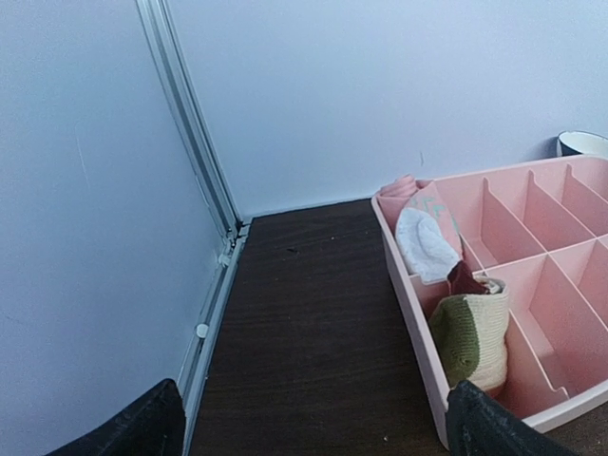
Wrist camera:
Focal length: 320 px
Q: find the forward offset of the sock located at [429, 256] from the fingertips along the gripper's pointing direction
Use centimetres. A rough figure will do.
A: Approximately 14 centimetres.
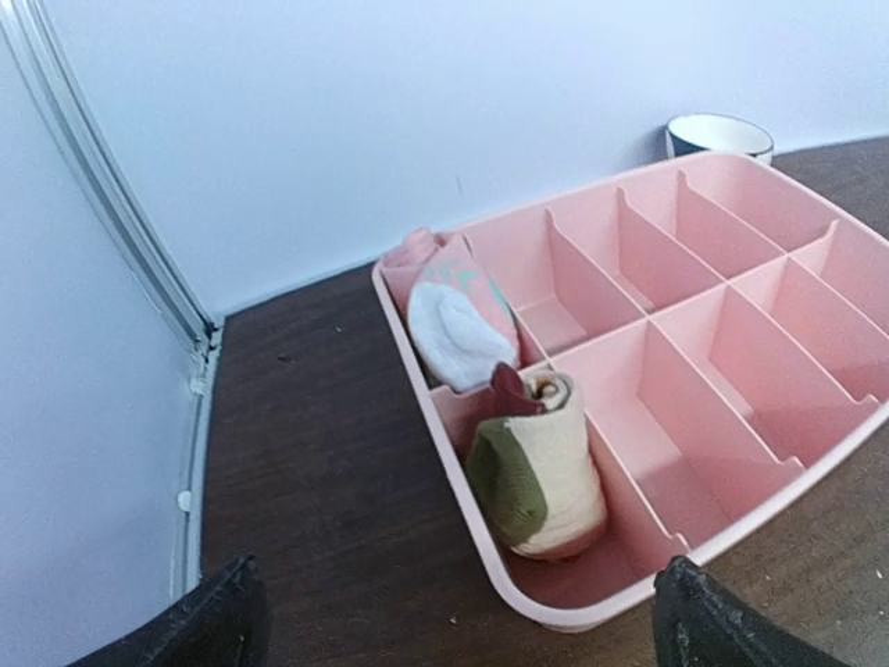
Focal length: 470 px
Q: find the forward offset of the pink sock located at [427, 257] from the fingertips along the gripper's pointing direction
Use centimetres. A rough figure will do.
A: Approximately 18 centimetres.
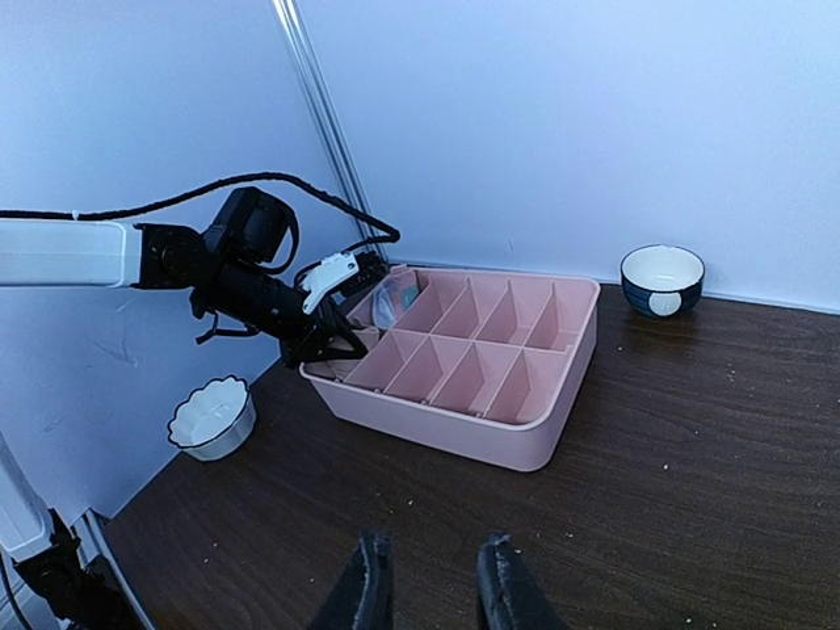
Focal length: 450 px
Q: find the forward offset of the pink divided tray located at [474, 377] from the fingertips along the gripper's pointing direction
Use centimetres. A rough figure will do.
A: Approximately 37 centimetres.
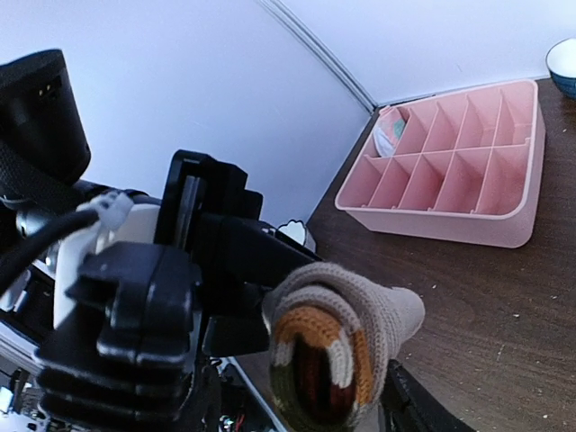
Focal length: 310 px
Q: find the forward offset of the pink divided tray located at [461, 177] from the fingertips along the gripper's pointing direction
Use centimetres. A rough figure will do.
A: Approximately 31 centimetres.
